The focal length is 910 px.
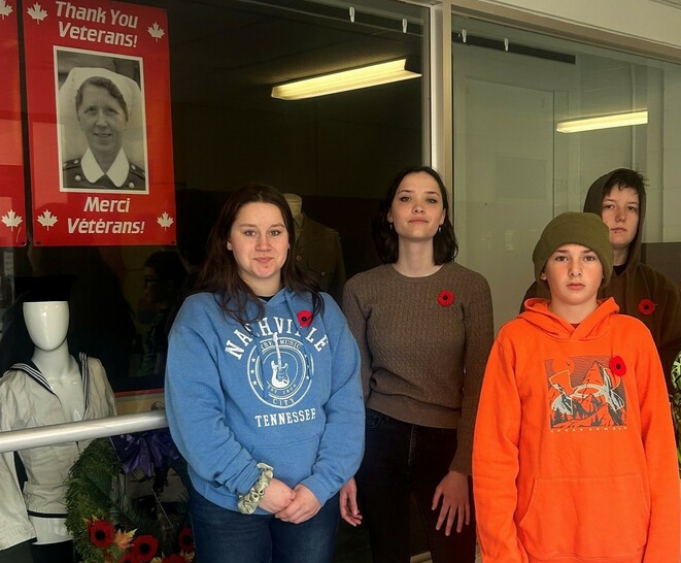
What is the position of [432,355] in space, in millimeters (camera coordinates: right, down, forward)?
(235, 189, 2327)

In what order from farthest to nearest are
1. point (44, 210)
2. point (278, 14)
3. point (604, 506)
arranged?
point (278, 14), point (44, 210), point (604, 506)

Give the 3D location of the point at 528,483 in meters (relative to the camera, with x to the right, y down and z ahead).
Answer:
(0.41, 0.44, 1.98)

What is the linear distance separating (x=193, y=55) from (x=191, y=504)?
123 cm

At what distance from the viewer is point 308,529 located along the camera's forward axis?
2.05 meters

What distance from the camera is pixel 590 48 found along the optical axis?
11.6 feet

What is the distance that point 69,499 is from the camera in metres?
2.24

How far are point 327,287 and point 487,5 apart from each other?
1106 mm

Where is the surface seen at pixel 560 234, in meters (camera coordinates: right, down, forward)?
(0.49, -0.10, 2.04)

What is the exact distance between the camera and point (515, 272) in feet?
10.8

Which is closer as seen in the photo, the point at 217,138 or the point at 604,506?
the point at 604,506

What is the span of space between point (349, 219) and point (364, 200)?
0.08 m

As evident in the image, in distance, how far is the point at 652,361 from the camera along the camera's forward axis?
201 centimetres

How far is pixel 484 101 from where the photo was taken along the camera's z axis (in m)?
3.17

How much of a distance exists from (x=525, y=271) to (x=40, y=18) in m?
1.86

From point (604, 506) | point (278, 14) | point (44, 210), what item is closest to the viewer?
point (604, 506)

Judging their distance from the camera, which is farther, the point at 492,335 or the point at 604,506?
the point at 492,335

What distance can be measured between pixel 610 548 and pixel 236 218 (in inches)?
43.2

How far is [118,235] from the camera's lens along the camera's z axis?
242 centimetres

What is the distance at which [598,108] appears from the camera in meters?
3.60

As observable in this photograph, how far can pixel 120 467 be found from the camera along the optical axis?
230 centimetres

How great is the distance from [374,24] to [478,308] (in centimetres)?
105
